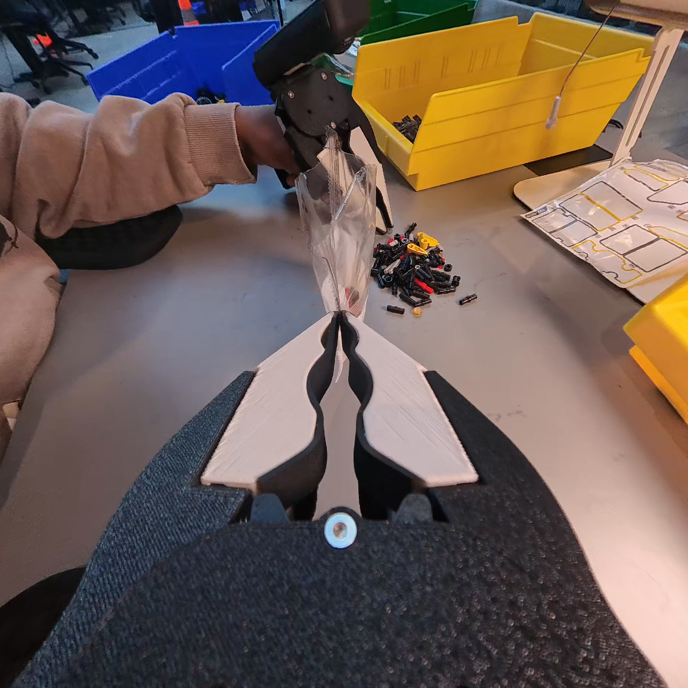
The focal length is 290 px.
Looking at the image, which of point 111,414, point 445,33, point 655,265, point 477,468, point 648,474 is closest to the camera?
point 477,468

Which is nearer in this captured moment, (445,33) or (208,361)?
(208,361)

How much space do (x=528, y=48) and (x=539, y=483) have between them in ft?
2.153

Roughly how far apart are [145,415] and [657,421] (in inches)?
14.46

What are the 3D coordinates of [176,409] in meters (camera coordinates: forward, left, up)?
(0.226, 0.131, -0.051)

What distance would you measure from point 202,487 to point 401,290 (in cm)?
24.7

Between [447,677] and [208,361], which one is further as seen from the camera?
[208,361]

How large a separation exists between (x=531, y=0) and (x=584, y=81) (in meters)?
5.572

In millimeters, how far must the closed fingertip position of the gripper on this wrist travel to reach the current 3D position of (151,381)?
191

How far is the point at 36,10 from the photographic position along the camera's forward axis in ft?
9.009

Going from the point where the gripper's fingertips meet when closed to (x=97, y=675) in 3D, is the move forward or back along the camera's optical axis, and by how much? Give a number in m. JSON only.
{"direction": "back", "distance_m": 0.115}

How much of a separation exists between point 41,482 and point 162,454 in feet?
0.742

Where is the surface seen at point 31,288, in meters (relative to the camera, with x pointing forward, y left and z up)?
(0.268, 0.291, 0.051)

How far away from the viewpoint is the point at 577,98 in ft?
1.074

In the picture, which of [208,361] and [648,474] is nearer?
[648,474]

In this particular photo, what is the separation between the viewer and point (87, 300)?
30.3 centimetres

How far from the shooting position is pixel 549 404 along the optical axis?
0.207 m

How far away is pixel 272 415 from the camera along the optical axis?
3.13 inches

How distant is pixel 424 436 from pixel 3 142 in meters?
0.473

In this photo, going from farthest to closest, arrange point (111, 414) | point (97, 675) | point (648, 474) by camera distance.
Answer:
point (111, 414) → point (648, 474) → point (97, 675)

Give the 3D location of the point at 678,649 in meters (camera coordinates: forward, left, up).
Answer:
(0.137, -0.159, -0.145)

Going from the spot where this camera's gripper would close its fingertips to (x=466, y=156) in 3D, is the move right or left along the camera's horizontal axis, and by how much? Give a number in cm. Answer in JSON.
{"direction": "right", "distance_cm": 14.7}

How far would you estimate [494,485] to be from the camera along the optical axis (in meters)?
0.063

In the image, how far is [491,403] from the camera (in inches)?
8.28

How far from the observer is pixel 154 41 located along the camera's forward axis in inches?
20.11

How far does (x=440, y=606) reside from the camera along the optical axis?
0.043 metres

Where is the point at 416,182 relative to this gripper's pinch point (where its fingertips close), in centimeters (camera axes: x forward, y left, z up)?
(20.5, -9.0, 18.6)
